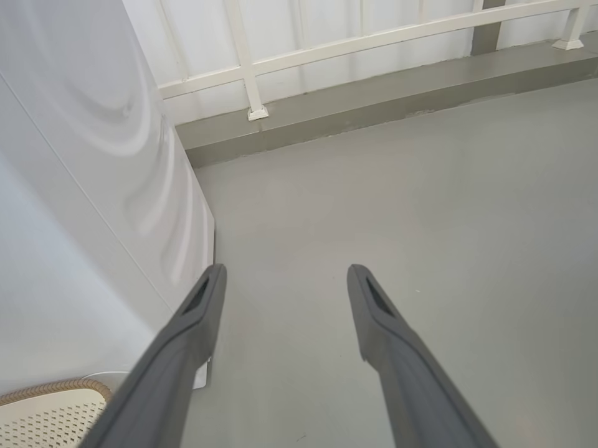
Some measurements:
Checking: how far is the spot at [423, 93] from the white railing near [365, 43]?
[A] 0.233 metres [B] 0.486 metres
-> A
Estimate the camera's range to the machine near [33, 187].
[A] 0.093 metres [B] 0.421 metres [C] 0.198 metres [D] 0.892 metres
-> C
Give the depth of the white railing near [365, 43] relative to the camera.
[A] 1.396 metres [B] 2.081 metres [C] 0.936 metres [D] 0.627 metres
-> C
how much deeper in the frame is the spot at [66, 368] than the spot at [81, 101]
[A] 0.067 metres [B] 0.097 metres
-> A
Guess how far the spot at [81, 63] is from the lens.
[A] 0.096 metres [B] 0.493 metres [C] 0.166 metres [D] 0.286 metres
-> D
How far does the camera sit from the spot at [413, 136]?
[A] 1.774 metres [B] 0.881 metres
-> B
Would the spot at [534, 138] be more than 2 metres from the camera in this shot?
[A] No [B] Yes
-> A
